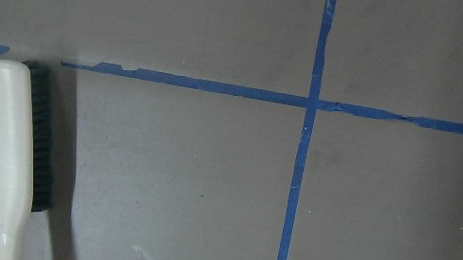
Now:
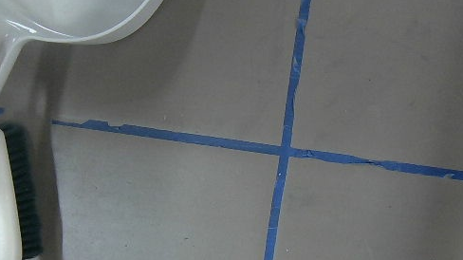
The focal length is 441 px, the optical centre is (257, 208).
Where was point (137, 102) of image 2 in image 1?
[153, 44]
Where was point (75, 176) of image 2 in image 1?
[84, 123]
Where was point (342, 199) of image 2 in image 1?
[372, 158]
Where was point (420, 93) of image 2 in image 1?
[461, 44]
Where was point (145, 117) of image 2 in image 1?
[162, 61]
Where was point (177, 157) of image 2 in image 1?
[196, 106]
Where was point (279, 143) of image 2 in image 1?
[306, 94]
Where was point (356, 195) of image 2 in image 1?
[386, 153]
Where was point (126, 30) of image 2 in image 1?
out of view
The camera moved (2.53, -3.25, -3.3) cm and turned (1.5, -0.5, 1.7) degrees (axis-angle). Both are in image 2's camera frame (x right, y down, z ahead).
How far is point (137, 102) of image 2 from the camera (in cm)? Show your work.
Match in image 1: (153, 44)
Lens distortion: small
Without the rotation = (153, 44) rotated by (-1.5, 0.5, -1.7) degrees = (153, 60)
Shift in y = 60 − 102 = -42 px
Pixels from centre = 60 − 208 = -148 px
Depth = (focal length × move down − pixels from centre × move ahead) / shift = (441 × (-3.25) − (-148) × (-3.3)) / (-42) = (-1433.25 − 488.4) / (-42) = -1921.65 / (-42) = 45.8 cm
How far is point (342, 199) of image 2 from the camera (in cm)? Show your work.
Match in image 1: (372, 158)
Lens distortion: small
Without the rotation = (372, 158) rotated by (-1.5, 0.5, -1.7) degrees = (374, 166)
Shift in y = 166 − 199 = -33 px
Pixels from centre = 166 − 208 = -42 px
Depth = (focal length × move down − pixels from centre × move ahead) / shift = (441 × (-3.25) − (-42) × (-3.3)) / (-33) = (-1433.25 − 138.6) / (-33) = -1571.85 / (-33) = 47.6 cm
